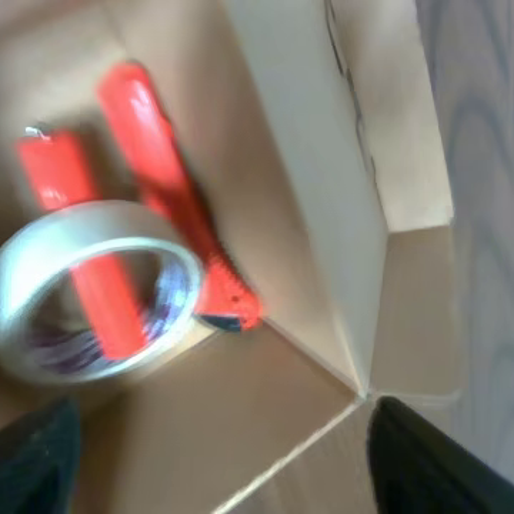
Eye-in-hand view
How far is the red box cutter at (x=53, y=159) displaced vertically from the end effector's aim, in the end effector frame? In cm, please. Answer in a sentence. That's 2.1 cm up, gripper frame.
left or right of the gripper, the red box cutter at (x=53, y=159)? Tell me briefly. From what I can see, left.
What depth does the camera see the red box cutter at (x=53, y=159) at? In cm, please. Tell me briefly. 20.5 cm, roughly.
